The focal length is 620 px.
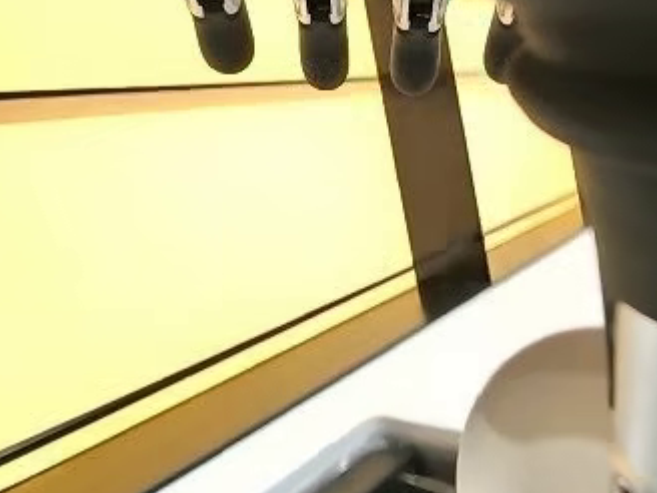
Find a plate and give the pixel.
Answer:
(551, 475)

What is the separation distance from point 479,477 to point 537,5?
393mm

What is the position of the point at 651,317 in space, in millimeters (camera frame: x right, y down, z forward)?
(35, 8, 68)

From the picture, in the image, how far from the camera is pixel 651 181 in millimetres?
58

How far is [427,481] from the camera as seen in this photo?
1.625 feet

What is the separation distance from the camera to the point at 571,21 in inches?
2.17

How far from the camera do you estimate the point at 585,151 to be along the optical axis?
62mm

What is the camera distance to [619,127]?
0.057m

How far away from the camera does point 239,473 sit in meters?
0.529

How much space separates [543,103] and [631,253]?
0.061 ft

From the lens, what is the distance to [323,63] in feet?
0.598

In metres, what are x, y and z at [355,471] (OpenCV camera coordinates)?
(0.024, 0.172, 0.507)

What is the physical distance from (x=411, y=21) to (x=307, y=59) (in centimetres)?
3.6

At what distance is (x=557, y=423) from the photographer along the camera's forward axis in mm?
388
